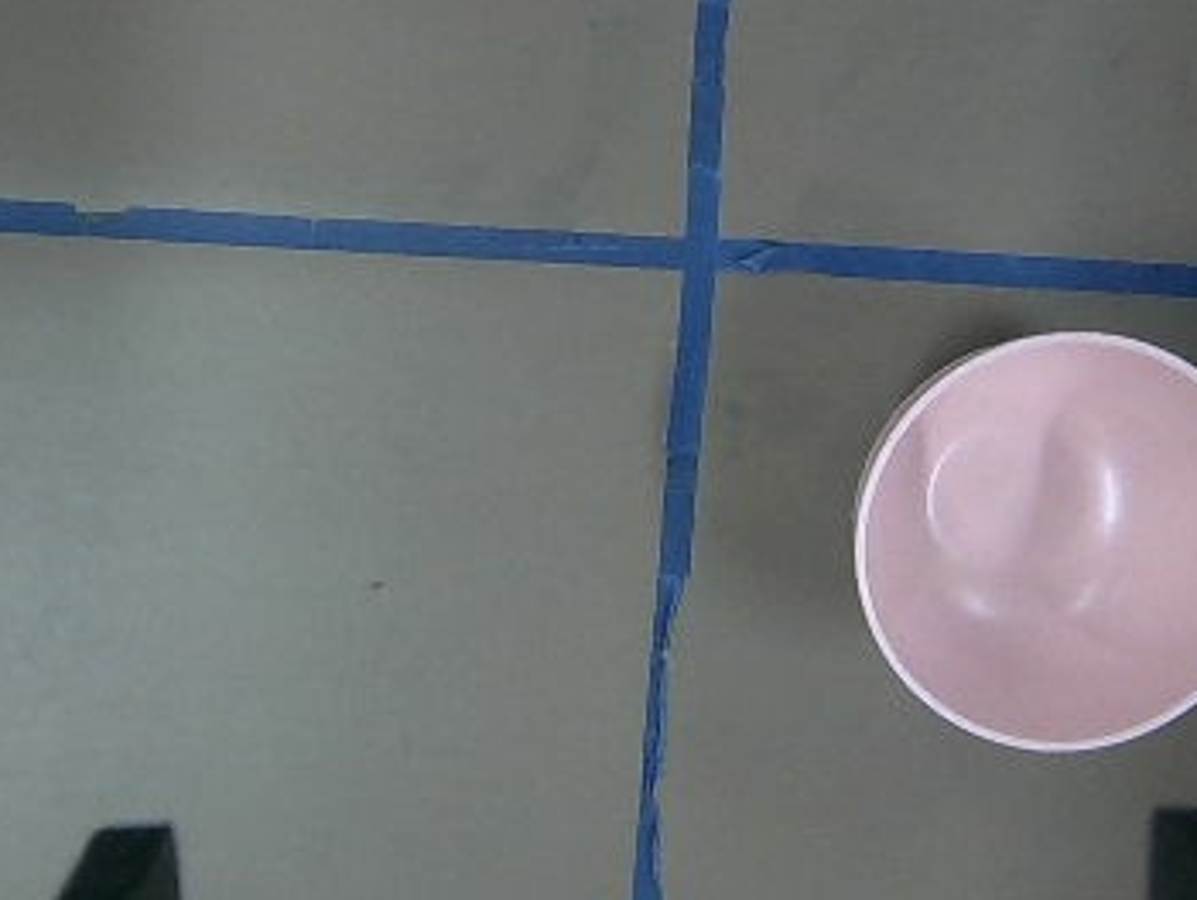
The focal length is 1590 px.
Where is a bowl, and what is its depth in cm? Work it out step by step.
Pixel: (1065, 501)
Opposite edges: (1067, 333), (1067, 751)
Size in the image = 751 - 333 = 418 px
True size ≈ 12.1 cm
Depth = focal length × true size / size in the image = 1590 × 12.1 / 418 = 46.0 cm
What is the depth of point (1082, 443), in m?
0.490
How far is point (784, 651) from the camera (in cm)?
50.1
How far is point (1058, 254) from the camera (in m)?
0.489
